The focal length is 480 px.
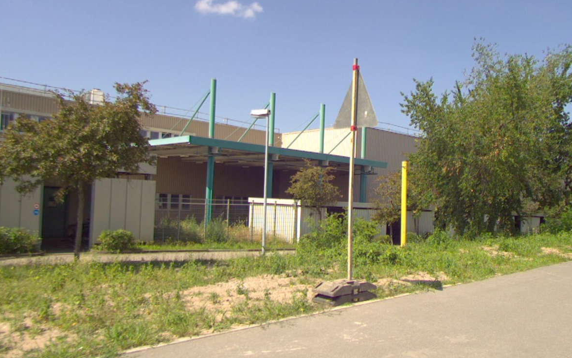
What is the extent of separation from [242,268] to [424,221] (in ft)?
77.6

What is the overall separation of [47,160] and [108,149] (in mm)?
1444

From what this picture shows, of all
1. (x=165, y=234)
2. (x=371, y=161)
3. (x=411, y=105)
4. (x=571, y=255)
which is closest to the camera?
(x=571, y=255)

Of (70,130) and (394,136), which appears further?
(394,136)

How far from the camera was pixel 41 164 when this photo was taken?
12233 millimetres

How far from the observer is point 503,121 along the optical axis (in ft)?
47.9

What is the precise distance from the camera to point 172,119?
137 ft

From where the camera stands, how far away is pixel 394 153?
1738 inches

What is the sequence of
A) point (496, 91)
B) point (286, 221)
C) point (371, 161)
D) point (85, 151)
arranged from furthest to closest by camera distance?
point (371, 161) > point (286, 221) > point (496, 91) > point (85, 151)

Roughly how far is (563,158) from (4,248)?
20.1 metres

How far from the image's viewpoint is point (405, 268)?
26.0ft

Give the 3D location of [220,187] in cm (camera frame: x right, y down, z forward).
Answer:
(-603, 81, 4478)

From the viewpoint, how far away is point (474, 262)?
8.54 meters

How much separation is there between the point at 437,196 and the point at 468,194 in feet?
3.52

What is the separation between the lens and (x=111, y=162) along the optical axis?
42.8ft

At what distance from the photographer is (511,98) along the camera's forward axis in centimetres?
1411

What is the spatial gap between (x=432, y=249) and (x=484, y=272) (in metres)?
2.82

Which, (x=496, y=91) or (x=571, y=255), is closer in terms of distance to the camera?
(x=571, y=255)

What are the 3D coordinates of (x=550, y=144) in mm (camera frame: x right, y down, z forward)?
(9719, -1210, 17424)

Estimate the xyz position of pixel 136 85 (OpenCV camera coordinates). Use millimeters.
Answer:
(-4174, -2515, 13810)

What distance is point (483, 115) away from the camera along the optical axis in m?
15.2

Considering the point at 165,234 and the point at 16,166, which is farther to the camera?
the point at 165,234

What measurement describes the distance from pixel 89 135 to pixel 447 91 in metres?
12.0
